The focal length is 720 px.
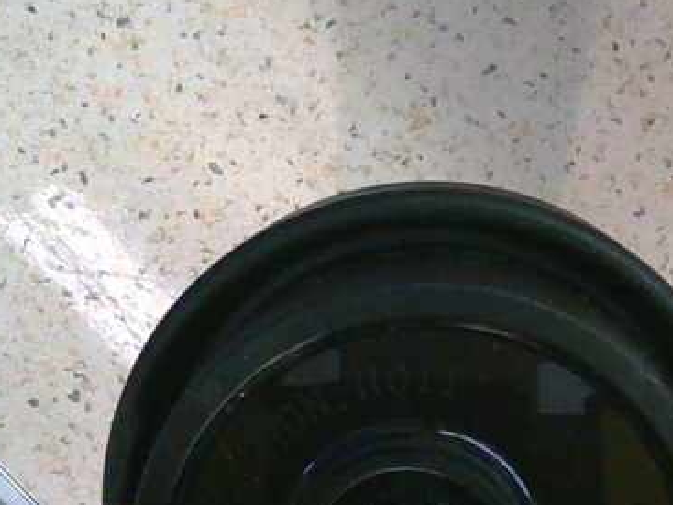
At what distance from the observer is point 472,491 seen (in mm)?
77

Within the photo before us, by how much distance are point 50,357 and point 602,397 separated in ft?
0.60

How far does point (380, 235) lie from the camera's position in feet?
0.30

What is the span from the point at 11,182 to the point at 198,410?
0.529ft

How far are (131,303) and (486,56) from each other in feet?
0.41

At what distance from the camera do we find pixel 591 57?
0.645 feet

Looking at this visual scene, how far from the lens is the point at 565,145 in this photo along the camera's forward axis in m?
0.20

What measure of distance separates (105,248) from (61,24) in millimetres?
63

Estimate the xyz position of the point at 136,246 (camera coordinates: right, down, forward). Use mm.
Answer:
(-57, -1, 216)

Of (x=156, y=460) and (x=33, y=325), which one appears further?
(x=33, y=325)

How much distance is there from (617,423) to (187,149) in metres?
0.16

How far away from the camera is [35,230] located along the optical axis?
0.22 metres

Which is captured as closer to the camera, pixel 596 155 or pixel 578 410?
pixel 578 410

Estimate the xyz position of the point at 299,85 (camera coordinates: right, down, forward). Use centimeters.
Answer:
(-1.0, -4.7, 20.7)

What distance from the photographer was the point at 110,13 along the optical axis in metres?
0.21

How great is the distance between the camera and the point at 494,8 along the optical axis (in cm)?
19.9

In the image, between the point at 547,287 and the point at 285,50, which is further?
the point at 285,50

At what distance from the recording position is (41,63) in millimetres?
214

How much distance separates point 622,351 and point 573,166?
5.28 inches

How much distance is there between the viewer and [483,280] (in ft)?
0.26

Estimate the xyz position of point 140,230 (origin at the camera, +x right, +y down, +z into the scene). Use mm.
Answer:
(-56, -6, 215)
